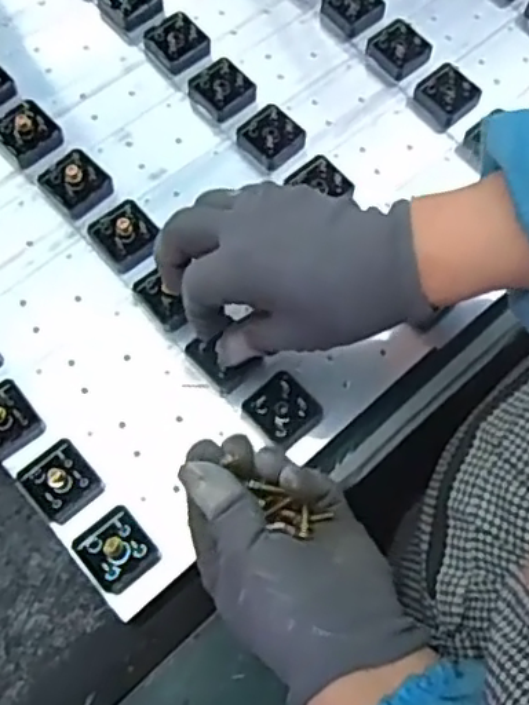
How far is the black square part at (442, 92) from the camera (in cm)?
56.5
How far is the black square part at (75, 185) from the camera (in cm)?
51.5
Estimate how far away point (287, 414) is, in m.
0.462
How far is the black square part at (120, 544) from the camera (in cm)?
43.4
